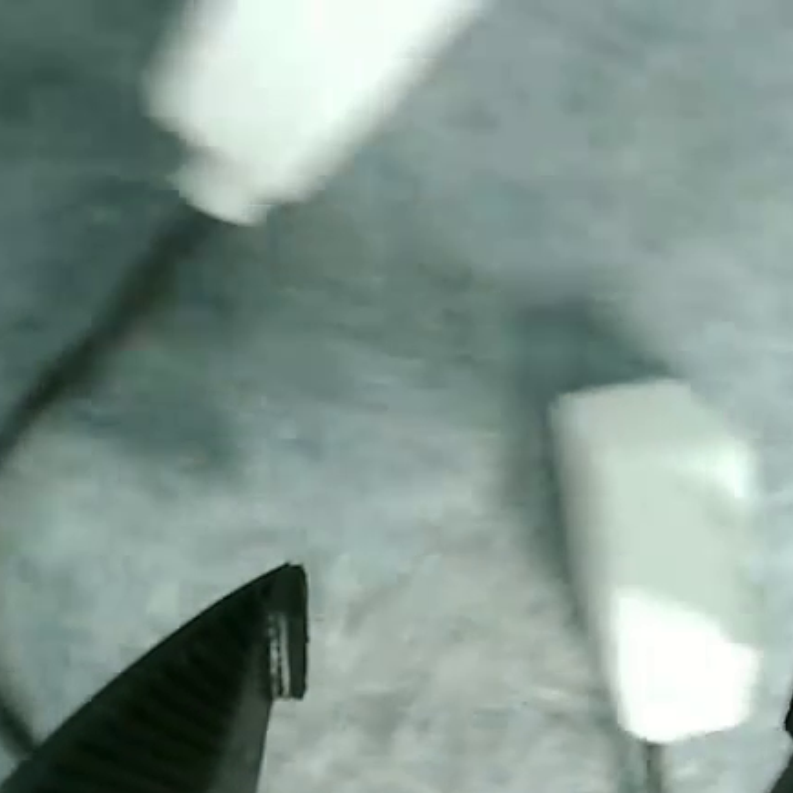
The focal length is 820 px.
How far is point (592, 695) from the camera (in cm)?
15.3
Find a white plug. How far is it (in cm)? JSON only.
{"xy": [291, 83], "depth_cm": 9.5}
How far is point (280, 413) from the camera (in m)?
0.131
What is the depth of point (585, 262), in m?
0.123
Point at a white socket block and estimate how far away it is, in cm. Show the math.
Pixel: (660, 550)
Edge pixels: (645, 381), (692, 736)
Apparent span = √((692 − 645)² + (736 − 381)²) = 358 px
Physical span ≈ 5.4 cm
Distance from the camera = focal length × physical span ÷ apparent span = 820 × 5.4 ÷ 358 = 12.4 cm
